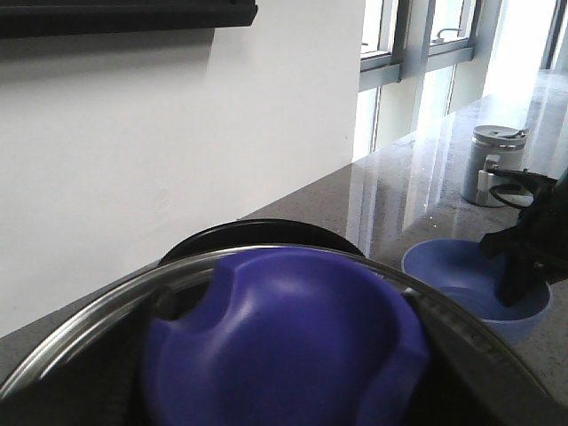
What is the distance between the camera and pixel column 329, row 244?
Its depth is about 40.6 cm.

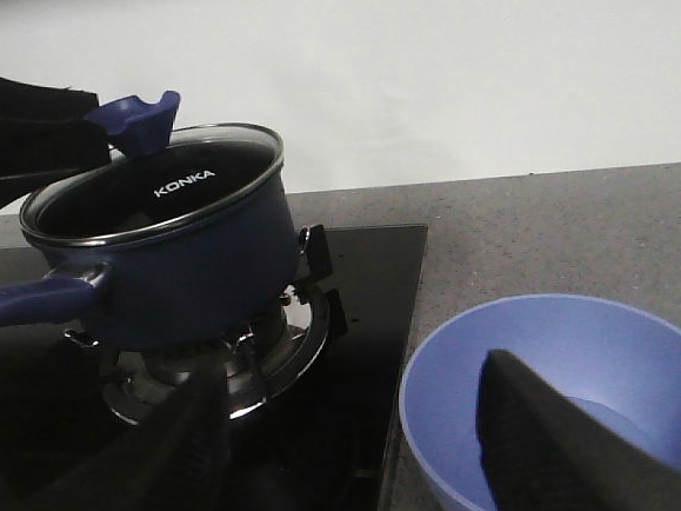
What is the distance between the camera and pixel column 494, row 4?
Its depth is about 53.9 cm.

